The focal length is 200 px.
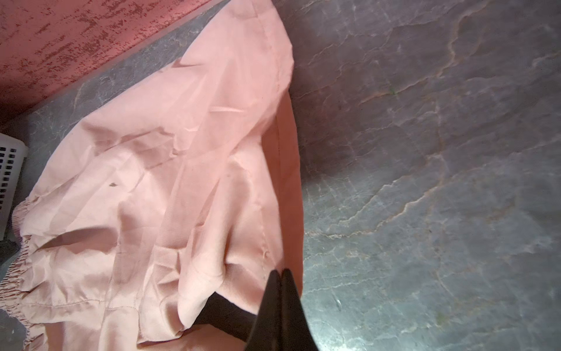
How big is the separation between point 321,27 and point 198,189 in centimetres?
21.2

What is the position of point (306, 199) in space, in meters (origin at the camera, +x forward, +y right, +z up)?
(0.198, 0.030, -0.027)

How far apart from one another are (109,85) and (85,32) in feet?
0.251

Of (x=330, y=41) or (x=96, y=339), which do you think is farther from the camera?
(x=96, y=339)

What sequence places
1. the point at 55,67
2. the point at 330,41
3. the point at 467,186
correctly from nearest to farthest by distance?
the point at 467,186, the point at 330,41, the point at 55,67

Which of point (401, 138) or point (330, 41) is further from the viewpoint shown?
point (330, 41)

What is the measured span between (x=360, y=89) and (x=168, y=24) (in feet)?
1.062

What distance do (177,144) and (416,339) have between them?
0.298m

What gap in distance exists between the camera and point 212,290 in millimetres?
164

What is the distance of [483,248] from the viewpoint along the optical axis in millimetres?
148

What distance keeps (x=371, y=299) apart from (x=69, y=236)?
40.0 cm

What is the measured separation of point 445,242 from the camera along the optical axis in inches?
6.16

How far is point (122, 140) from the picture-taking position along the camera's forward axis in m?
0.270

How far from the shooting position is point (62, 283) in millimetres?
260

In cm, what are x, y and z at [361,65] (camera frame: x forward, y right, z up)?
(19.4, 8.3, 9.7)

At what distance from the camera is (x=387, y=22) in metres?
0.189

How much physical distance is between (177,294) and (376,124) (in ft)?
0.815

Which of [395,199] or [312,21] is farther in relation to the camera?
[312,21]

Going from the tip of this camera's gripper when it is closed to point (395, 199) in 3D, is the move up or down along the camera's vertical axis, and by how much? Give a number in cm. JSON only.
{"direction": "up", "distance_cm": 2.6}

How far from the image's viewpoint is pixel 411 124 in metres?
0.174

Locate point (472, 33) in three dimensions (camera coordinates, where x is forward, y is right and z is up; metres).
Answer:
(0.165, 0.164, 0.108)

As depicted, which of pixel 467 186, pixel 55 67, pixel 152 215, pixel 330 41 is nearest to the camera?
pixel 467 186

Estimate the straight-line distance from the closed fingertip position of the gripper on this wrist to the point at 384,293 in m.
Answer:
0.126

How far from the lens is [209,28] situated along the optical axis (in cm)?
22.8

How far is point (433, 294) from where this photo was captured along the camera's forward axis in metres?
0.156

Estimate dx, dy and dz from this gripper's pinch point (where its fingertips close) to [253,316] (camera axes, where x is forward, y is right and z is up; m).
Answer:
(0.109, -0.023, -0.090)

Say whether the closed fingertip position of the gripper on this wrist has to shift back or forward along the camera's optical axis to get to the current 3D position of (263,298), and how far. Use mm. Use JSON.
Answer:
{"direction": "back", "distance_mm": 20}
